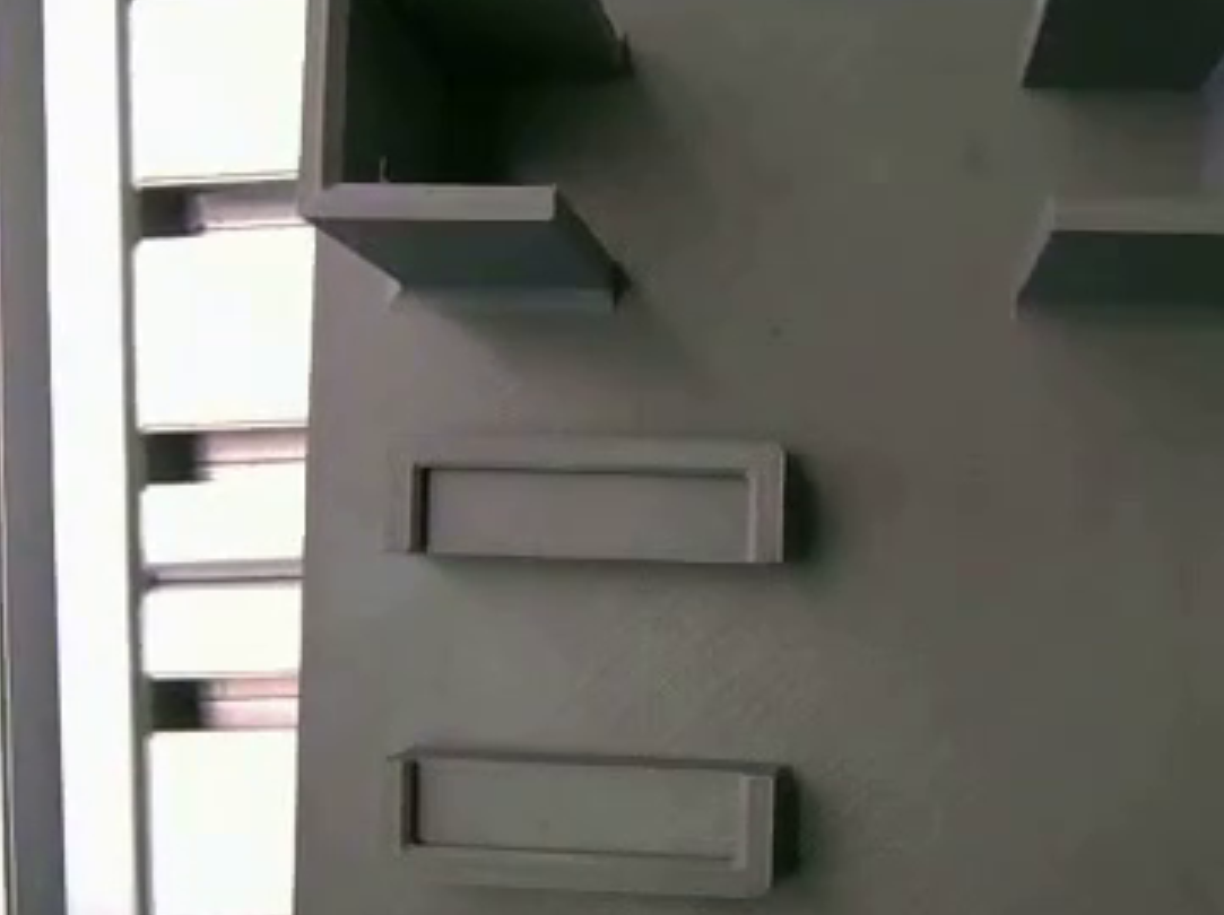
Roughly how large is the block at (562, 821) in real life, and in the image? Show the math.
Physical size ≈ 5.5 cm
Endpoints: (399, 814), (775, 832)
Size in the image = √((775 − 399)² + (832 − 814)²) = 376 px
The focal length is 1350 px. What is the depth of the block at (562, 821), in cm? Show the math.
Depth = focal length × physical size ÷ size in the image = 1350 × 5.5 ÷ 376 = 19.7 cm
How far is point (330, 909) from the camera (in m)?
0.206
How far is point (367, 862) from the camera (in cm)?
20.6
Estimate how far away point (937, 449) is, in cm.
20.2
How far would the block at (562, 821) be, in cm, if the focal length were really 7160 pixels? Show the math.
Depth = focal length × physical size ÷ size in the image = 7160 × 5.5 ÷ 376 = 104.7 cm
